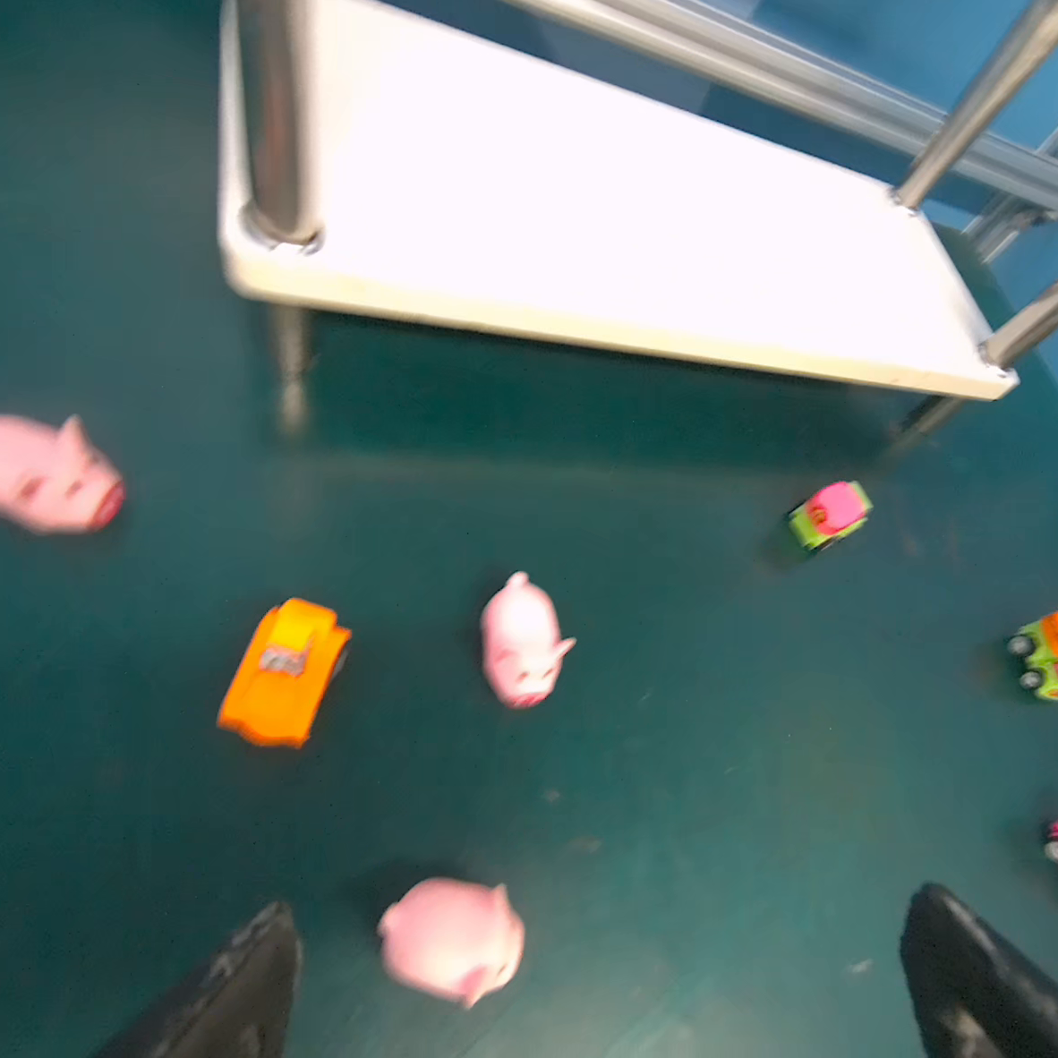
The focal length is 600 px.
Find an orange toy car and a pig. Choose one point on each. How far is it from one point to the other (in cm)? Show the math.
Orange toy car: pixel (290, 664), depth ≈ 20.6 cm
Pig: pixel (28, 470), depth ≈ 20.4 cm
Gap across the image ≈ 10.8 cm
Depth gap = 20.6 - 20.4 = 0.2 cm
Total distance = √(gap across the image² + depth gap²) = √(10.8² + 0.2²) = 10.8 cm
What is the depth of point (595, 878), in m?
0.246
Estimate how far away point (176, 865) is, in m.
0.196
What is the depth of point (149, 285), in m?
0.276
